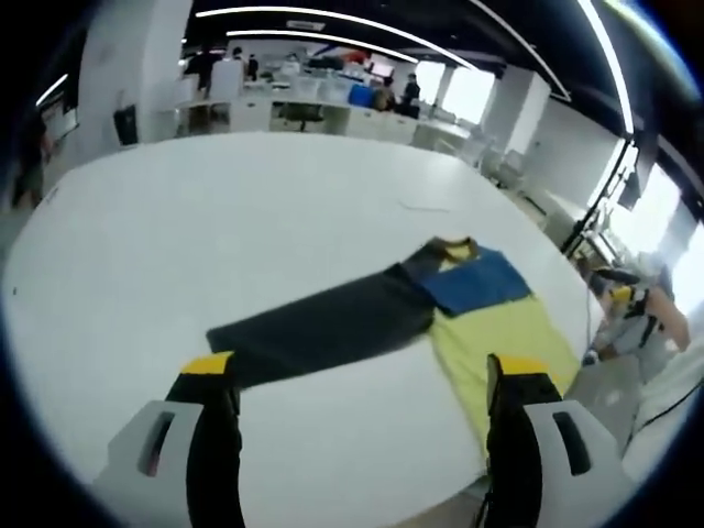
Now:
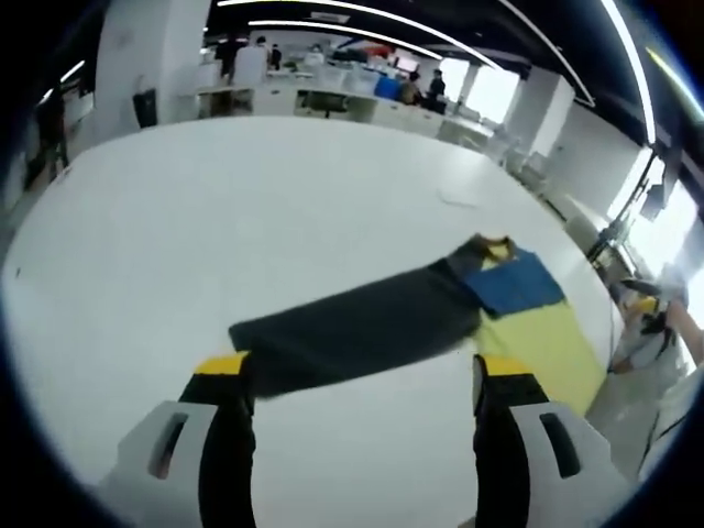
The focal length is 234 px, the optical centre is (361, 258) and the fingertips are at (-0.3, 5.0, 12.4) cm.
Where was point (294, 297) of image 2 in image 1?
[263, 304]
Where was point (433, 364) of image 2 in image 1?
[389, 359]
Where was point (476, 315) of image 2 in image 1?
[431, 314]
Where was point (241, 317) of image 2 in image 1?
[217, 322]
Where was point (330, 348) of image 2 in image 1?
[295, 346]
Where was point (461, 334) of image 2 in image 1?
[415, 332]
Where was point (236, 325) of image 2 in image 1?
[212, 329]
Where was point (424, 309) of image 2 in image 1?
[378, 311]
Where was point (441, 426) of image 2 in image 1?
[408, 417]
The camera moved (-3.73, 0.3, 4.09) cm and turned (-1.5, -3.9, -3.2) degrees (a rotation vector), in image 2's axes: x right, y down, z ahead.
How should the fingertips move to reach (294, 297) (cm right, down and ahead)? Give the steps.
In image 1: (263, 304)
Lens distortion: too large to triangulate
Estimated depth ≈ 27.0 cm
Right of the camera ≈ -8.1 cm
Down from the camera ≈ 4.7 cm
Offset = (right, down, depth) - fingertips = (-8.1, 4.7, 27.0) - (-0.3, 5.0, 12.4) = (-7.8, -0.3, 14.6) cm
Between the fingers? no
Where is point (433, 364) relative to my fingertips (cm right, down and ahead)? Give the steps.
In image 1: (389, 359)
Lens distortion: too large to triangulate
Estimated depth ≈ 24.7 cm
Right of the camera ≈ 8.6 cm
Down from the camera ≈ 12.6 cm
Offset = (right, down, depth) - fingertips = (8.6, 12.6, 24.7) - (-0.3, 5.0, 12.4) = (8.9, 7.6, 12.3) cm
Between the fingers? no
